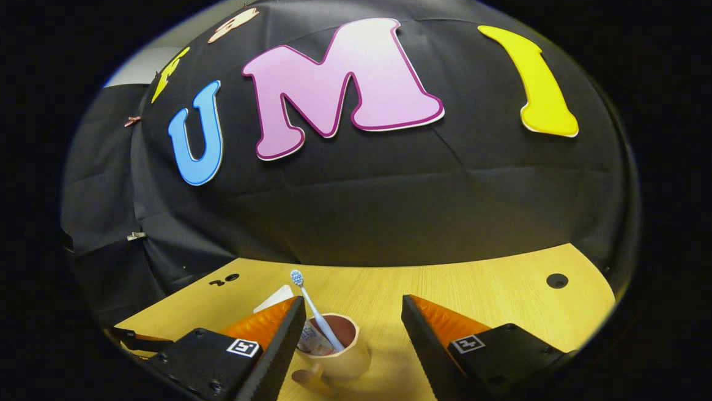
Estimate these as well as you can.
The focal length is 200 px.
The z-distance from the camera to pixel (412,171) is 320 mm.
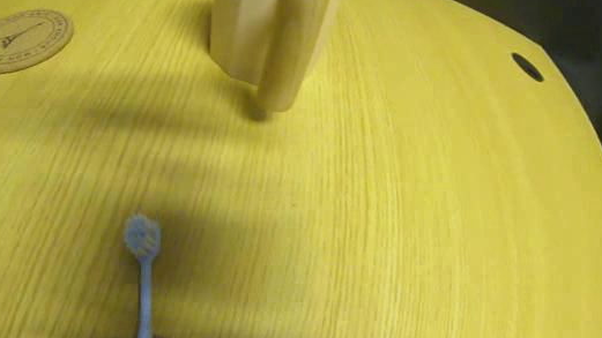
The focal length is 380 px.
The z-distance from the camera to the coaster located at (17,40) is 211 mm.
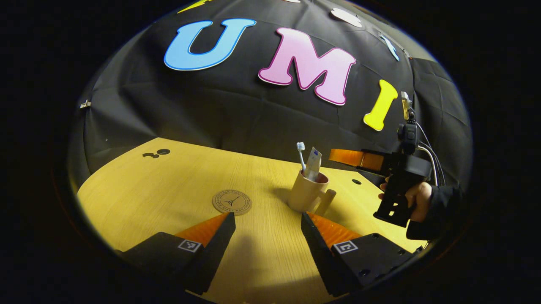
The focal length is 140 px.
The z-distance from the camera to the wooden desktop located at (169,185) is 240 mm.
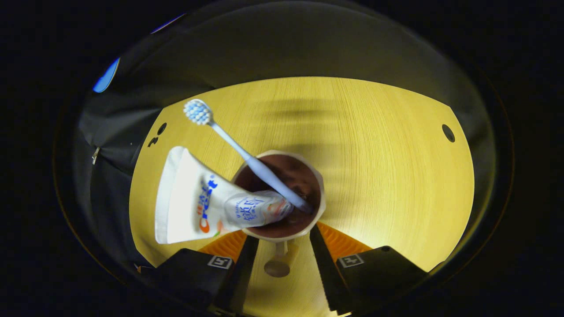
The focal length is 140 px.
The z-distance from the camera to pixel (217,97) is 328 mm.
